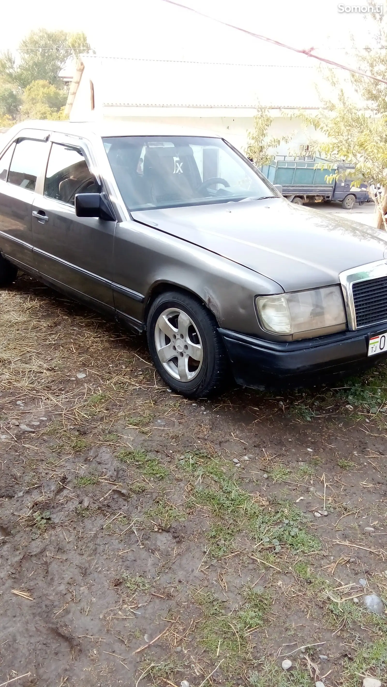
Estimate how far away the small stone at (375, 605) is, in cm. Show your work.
Opposite edges: (364, 604), (383, 604)
True size ≈ 7.8 cm
Size in pixels = 383 - 364 = 19 px
Focal length ≈ 500 px
Distance from the camera = focal length · true size / size in pixels = 500 · 7.8 / 19 = 205.3 cm
